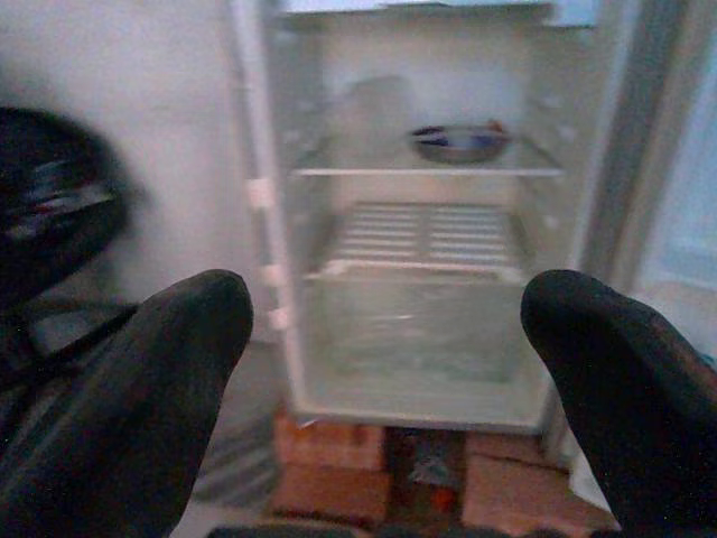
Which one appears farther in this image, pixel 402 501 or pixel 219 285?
pixel 402 501

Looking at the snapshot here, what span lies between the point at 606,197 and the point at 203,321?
527 millimetres

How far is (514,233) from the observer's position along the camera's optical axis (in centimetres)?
77.3

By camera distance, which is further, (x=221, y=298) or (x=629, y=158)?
(x=629, y=158)

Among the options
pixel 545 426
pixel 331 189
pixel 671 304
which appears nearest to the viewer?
pixel 671 304

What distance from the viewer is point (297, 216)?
0.672 meters

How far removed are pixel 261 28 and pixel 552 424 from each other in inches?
26.10

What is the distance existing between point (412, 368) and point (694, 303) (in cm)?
49.1

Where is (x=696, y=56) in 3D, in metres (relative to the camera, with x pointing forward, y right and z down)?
(0.354, 0.262, -0.166)

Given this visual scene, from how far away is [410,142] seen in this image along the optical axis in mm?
663

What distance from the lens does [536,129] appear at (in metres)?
0.694

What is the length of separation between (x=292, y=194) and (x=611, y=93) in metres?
0.405

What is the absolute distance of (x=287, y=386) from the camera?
2.488ft

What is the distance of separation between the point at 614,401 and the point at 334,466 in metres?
0.882

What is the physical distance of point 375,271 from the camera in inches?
28.21

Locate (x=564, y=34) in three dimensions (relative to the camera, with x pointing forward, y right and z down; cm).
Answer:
(59.0, 26.6, -30.7)

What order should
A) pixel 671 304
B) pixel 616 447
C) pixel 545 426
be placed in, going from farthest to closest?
1. pixel 545 426
2. pixel 671 304
3. pixel 616 447

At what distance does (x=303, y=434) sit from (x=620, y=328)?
835 mm

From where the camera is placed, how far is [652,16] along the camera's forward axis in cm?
40.7

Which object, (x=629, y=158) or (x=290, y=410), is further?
(x=290, y=410)

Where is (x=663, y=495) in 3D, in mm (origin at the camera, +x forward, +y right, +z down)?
(64, 43, 32)

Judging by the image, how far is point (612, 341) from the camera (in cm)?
7.4

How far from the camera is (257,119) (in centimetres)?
53.0
